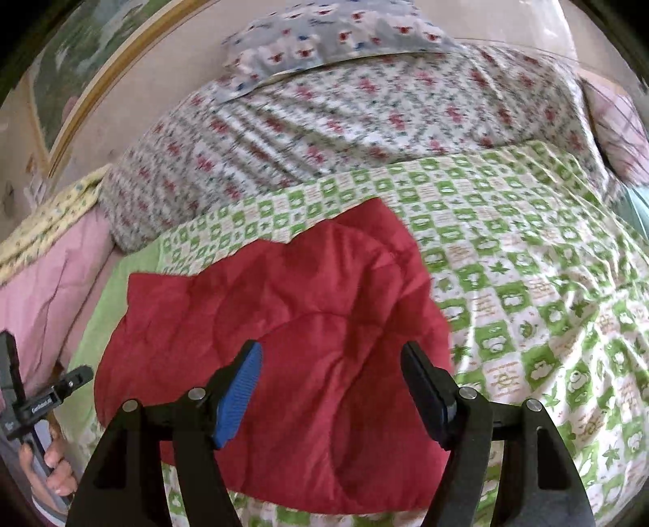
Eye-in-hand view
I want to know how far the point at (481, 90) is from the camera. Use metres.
0.398 m
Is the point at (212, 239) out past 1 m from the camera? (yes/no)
no
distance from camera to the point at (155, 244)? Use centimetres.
67.4 cm
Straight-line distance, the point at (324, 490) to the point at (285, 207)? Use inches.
21.8 in
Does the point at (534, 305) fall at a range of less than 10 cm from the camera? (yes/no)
no
